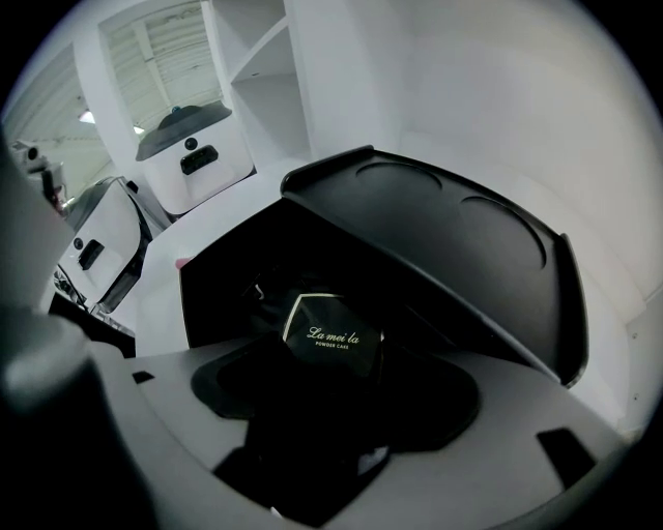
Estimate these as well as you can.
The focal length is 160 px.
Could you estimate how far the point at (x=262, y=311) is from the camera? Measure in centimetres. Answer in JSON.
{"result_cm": 13.8}
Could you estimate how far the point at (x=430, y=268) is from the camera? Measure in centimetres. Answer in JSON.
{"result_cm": 7.3}
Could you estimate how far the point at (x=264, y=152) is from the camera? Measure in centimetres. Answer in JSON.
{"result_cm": 35.4}
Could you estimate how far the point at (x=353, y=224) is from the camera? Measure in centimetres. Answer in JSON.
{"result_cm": 9.9}
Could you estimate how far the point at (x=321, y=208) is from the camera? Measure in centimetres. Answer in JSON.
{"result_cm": 11.3}
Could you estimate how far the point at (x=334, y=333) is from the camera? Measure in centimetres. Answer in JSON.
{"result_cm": 9.7}
